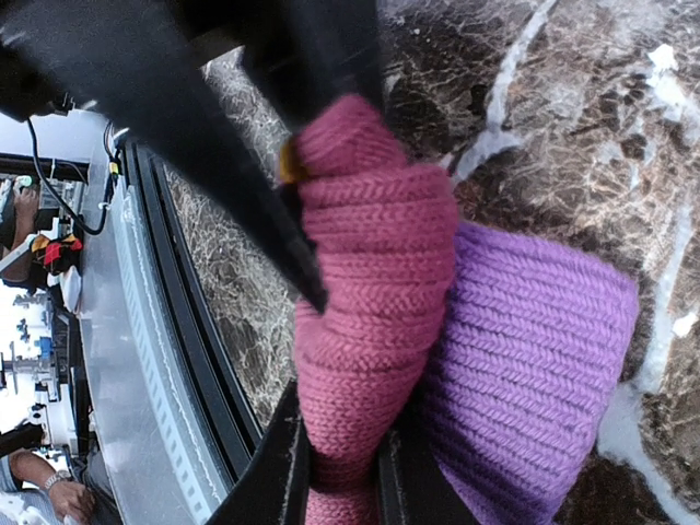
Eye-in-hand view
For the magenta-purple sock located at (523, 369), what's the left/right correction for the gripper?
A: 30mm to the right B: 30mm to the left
A
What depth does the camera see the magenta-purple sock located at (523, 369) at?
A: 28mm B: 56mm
B
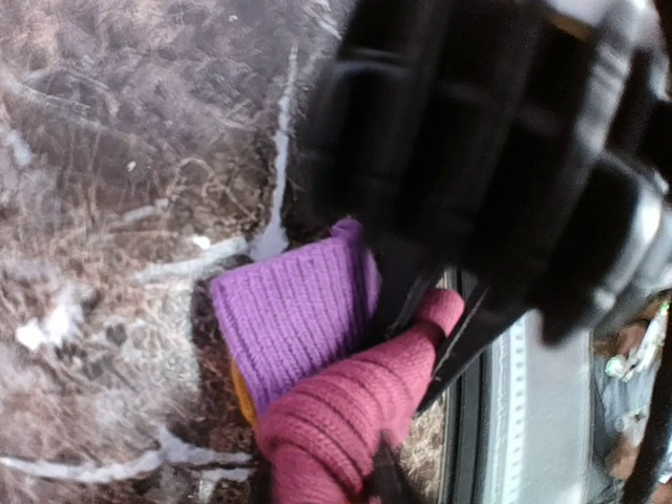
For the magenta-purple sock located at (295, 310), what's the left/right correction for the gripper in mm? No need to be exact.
11mm to the left
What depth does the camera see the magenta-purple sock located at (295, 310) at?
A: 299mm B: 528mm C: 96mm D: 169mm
C
